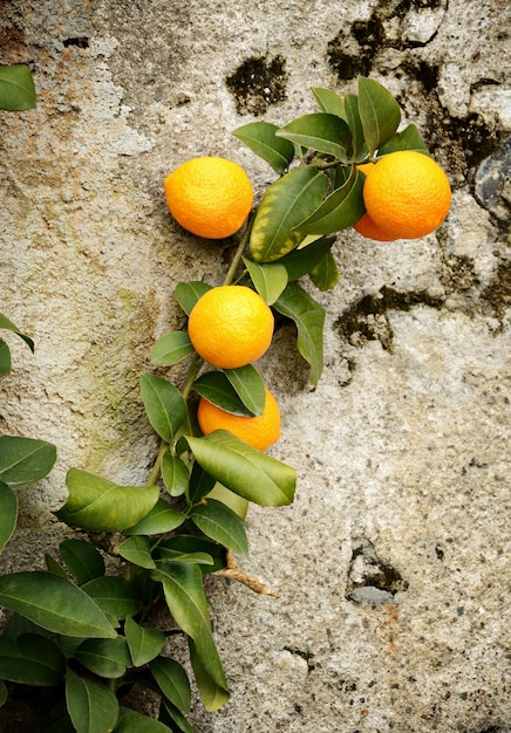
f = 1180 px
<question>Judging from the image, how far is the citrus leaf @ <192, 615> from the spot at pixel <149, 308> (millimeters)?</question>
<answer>232</answer>
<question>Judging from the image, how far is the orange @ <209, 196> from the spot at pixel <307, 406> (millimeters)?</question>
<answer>190</answer>
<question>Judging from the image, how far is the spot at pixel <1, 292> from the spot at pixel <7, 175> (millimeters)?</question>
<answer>86</answer>
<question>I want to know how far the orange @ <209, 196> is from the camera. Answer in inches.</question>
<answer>33.0</answer>
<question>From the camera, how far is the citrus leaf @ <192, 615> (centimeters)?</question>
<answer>81.1</answer>
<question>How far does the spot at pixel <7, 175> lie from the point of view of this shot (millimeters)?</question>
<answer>862</answer>
